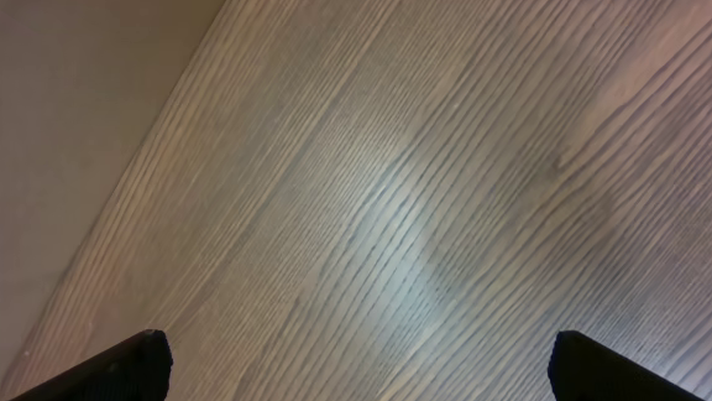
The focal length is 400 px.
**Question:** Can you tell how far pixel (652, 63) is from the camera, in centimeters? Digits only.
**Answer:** 33.2

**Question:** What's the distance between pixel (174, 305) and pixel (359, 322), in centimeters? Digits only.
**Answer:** 21.3

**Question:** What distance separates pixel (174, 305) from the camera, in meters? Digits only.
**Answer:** 0.444

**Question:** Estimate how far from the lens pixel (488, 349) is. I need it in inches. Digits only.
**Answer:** 14.1

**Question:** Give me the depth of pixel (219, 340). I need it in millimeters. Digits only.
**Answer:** 428

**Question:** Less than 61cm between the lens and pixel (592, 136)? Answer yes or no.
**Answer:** Yes.

